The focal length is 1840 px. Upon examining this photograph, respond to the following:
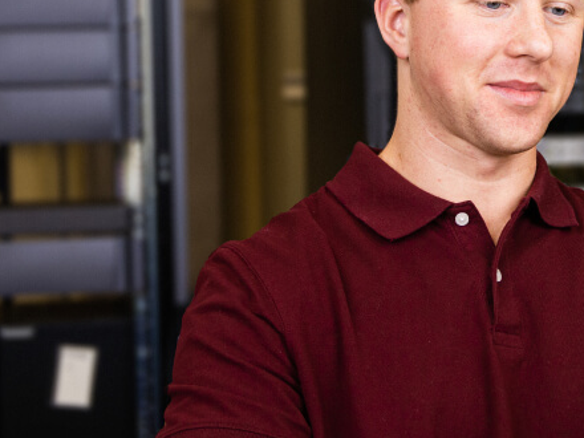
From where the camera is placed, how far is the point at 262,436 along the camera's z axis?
3.89ft

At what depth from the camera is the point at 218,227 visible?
13.7 ft

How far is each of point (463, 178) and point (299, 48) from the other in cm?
231

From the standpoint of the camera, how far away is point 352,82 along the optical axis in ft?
9.97

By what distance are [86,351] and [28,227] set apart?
8.6 inches

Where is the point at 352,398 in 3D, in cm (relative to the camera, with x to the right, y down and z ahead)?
(4, 12, 125)

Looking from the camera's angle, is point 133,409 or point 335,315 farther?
point 133,409

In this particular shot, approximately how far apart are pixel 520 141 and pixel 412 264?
0.11 meters

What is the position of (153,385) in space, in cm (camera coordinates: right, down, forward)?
(-22, 27, 309)

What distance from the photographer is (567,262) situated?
4.26 ft

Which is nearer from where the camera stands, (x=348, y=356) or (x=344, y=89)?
(x=348, y=356)

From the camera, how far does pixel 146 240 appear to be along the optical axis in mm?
3099

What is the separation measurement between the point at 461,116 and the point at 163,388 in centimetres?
189

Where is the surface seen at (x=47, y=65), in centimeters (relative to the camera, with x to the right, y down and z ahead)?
(-38, -24, 304)

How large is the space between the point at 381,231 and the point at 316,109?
2136 millimetres

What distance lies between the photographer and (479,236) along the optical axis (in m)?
1.28

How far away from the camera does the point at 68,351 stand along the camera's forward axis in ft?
9.97

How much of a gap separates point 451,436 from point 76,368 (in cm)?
186

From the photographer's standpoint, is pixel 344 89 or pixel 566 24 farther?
pixel 344 89

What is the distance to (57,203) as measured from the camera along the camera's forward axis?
3110 mm

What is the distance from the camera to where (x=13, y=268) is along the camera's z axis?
120 inches
